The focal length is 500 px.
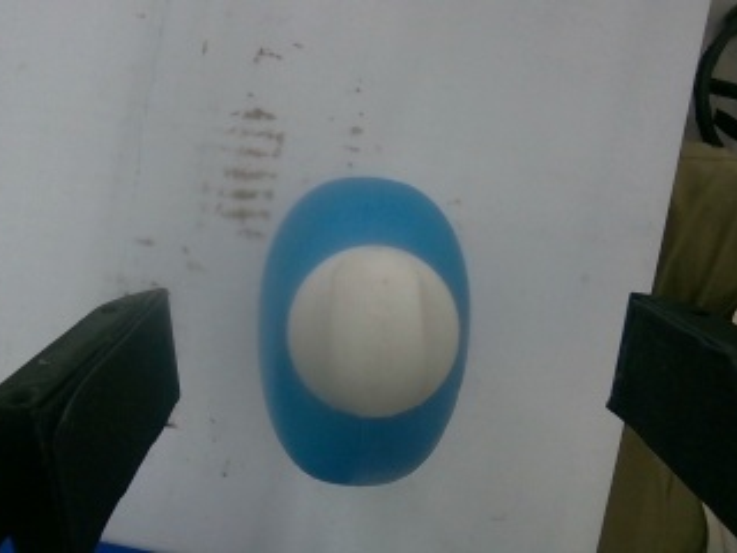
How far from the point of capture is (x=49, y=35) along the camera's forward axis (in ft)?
0.875

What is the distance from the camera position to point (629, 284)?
294mm

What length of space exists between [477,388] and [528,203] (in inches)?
4.28

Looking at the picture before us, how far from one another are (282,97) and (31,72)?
140 mm

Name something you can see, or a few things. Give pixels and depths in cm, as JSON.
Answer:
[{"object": "white cap", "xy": [374, 330], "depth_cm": 8.6}]

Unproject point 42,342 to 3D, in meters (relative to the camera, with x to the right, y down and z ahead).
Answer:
(-0.183, 0.037, 0.271)

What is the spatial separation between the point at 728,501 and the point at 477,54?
0.862 ft

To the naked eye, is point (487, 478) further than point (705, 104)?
No

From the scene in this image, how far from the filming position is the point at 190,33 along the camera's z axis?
27.2cm

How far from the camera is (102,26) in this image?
0.269 m

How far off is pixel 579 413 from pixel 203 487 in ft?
0.720

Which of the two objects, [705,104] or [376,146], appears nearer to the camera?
[376,146]

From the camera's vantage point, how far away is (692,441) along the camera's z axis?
0.080 metres

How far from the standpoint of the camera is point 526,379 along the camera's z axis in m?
0.291

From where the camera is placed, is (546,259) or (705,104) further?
(705,104)

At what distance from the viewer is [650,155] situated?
0.293 m

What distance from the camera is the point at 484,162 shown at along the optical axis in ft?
0.937

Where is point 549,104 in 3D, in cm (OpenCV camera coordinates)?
(10.2, -9.7, 28.7)
